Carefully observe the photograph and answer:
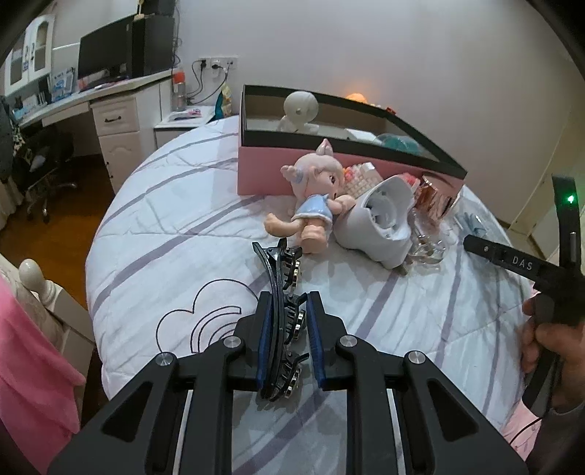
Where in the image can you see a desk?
(102, 110)

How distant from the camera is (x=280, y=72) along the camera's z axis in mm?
1085

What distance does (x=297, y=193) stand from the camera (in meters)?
0.159

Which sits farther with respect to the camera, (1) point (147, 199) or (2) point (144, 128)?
(2) point (144, 128)

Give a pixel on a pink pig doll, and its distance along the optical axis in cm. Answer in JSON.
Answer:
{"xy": [316, 205], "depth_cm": 14.1}

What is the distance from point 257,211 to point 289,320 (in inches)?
3.80

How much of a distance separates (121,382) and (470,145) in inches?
87.32

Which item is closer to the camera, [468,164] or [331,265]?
[331,265]

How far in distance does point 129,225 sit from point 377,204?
7.40 inches

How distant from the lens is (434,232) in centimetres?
20.3

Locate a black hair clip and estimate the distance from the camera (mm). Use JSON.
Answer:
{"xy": [282, 292], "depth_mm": 111}

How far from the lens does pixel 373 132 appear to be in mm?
382

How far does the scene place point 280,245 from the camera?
0.464 ft

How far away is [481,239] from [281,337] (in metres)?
0.225

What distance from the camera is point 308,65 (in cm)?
104.5

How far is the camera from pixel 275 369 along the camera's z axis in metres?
0.085

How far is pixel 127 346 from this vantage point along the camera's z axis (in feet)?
0.289

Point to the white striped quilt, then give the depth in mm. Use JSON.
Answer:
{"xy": [176, 234], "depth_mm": 145}

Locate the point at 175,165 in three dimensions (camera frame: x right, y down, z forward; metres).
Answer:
(-0.116, -0.078, 0.204)

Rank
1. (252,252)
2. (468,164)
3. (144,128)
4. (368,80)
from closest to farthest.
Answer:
1. (252,252)
2. (144,128)
3. (368,80)
4. (468,164)

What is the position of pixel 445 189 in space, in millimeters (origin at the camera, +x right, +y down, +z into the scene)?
(159, -51, 182)
